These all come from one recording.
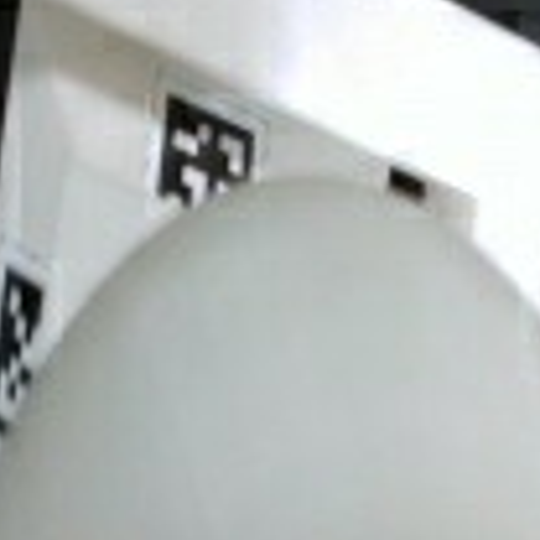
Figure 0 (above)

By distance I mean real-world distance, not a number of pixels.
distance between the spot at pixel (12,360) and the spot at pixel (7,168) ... 2.3 cm
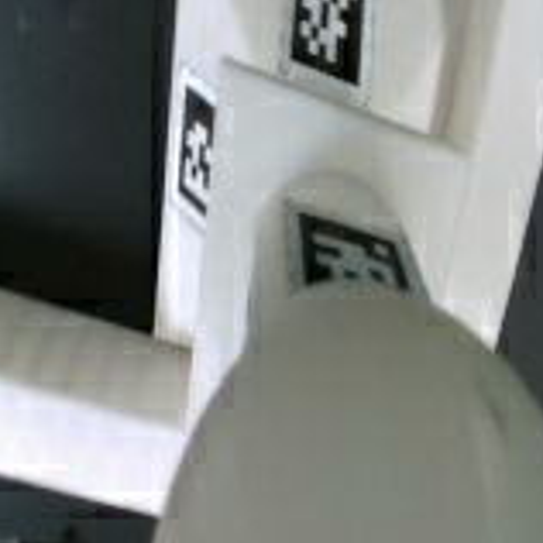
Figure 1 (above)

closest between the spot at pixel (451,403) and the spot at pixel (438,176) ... the spot at pixel (451,403)
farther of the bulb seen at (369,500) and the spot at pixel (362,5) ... the spot at pixel (362,5)
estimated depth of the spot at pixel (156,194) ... 18.5 cm
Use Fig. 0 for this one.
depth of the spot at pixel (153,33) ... 15.5 cm
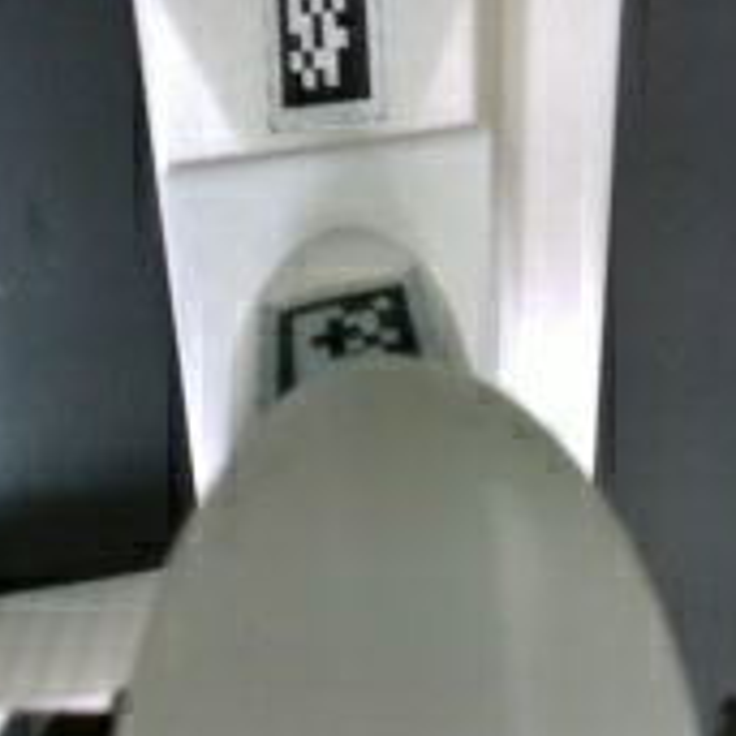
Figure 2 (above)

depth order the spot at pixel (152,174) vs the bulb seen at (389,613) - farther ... the spot at pixel (152,174)
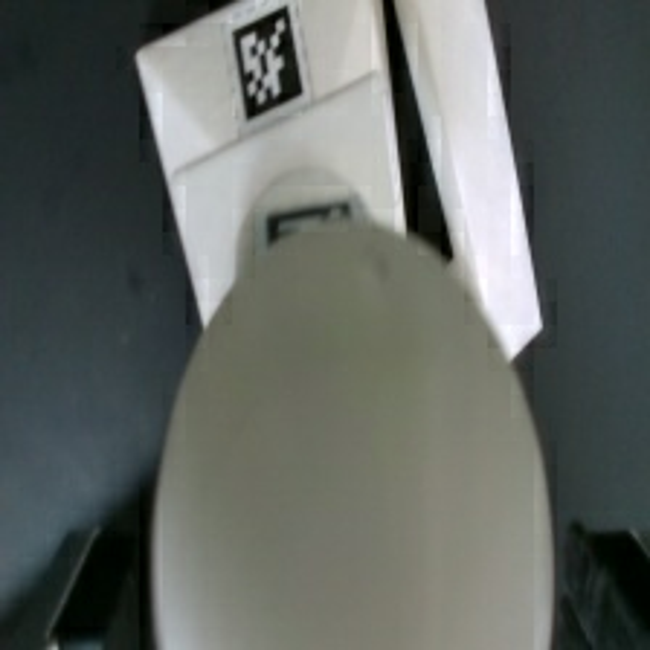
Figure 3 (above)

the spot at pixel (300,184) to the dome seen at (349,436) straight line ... 6.4 cm
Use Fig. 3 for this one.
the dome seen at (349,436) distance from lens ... 7.2 cm
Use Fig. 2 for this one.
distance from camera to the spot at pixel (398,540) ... 8.3 cm
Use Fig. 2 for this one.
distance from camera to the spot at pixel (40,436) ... 19.5 cm
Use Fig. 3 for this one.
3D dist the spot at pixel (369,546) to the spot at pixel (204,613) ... 2.5 cm
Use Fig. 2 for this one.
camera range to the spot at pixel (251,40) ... 16.2 cm
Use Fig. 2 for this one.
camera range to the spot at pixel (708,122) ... 18.7 cm
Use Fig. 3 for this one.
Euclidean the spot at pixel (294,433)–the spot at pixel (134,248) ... 13.3 cm
